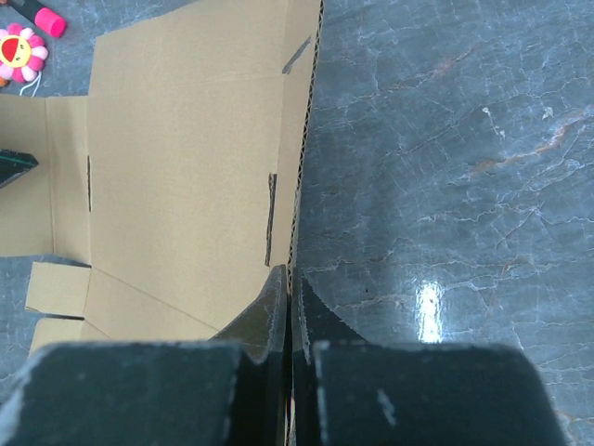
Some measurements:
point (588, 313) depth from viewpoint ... 0.28 m
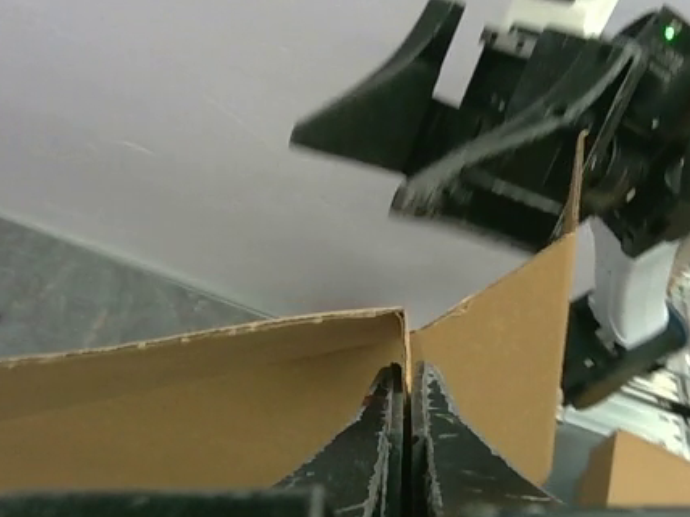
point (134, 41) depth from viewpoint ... 0.75 m
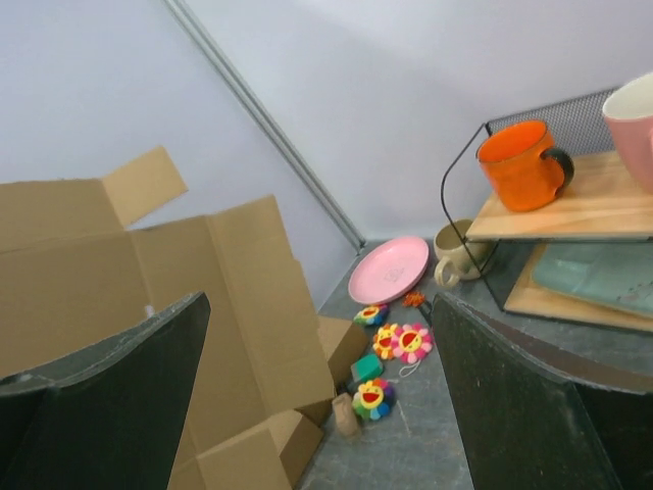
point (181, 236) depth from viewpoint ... 0.32 m
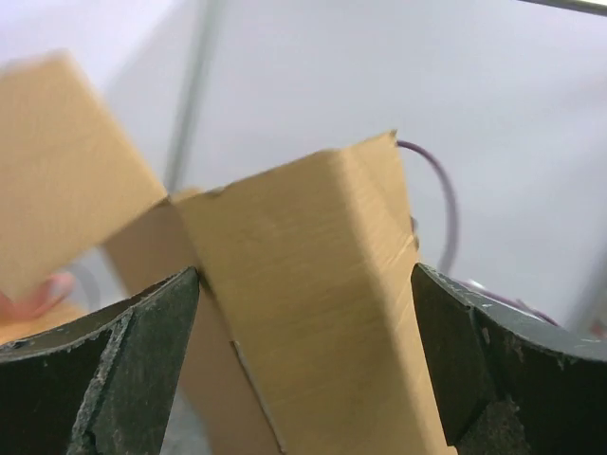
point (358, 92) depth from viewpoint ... 0.83 m
